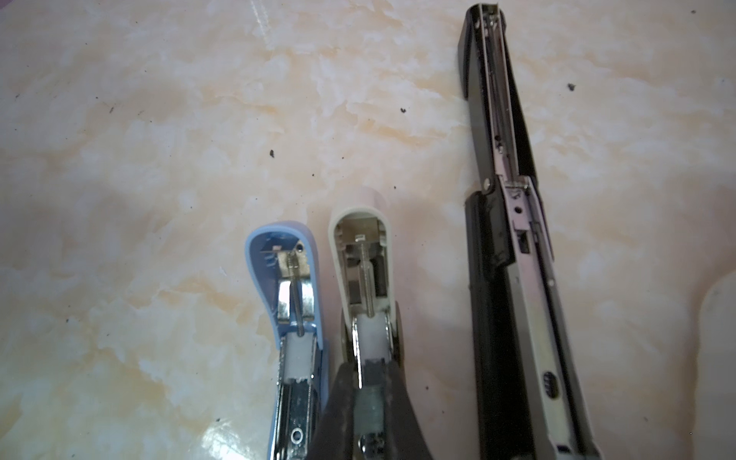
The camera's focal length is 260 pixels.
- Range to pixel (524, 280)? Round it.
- I'd say 11 centimeters.
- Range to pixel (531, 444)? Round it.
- I'd say 10 centimeters.
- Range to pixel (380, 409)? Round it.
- I'd say 10 centimeters.
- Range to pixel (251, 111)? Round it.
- I'd say 20 centimeters.
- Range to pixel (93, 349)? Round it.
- I'd say 14 centimeters.
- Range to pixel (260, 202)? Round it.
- I'd say 17 centimeters.
